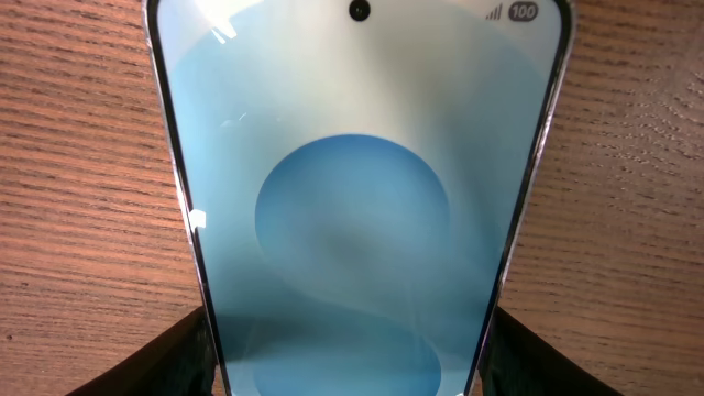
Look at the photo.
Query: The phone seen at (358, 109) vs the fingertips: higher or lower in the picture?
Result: Higher.
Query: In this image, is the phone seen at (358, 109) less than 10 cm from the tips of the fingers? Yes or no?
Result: Yes.
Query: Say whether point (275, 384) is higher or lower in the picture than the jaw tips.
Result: Lower.
